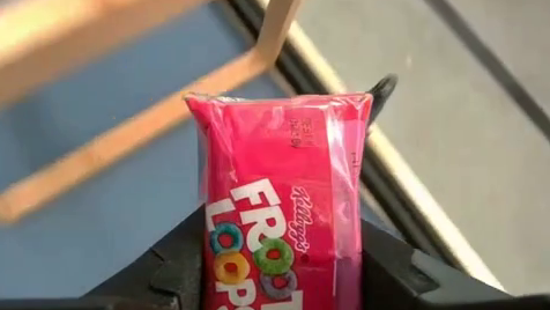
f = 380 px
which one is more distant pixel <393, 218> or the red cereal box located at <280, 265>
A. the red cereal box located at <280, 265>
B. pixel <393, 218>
B. pixel <393, 218>

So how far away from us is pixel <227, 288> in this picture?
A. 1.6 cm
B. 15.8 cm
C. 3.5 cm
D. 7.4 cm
D. 7.4 cm

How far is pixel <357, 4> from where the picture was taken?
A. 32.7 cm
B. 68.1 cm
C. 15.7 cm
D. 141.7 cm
D. 141.7 cm

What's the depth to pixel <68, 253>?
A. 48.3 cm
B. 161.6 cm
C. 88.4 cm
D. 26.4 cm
D. 26.4 cm

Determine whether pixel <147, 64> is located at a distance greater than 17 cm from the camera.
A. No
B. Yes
B. Yes

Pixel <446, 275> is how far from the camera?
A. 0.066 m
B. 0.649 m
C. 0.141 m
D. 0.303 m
A. 0.066 m

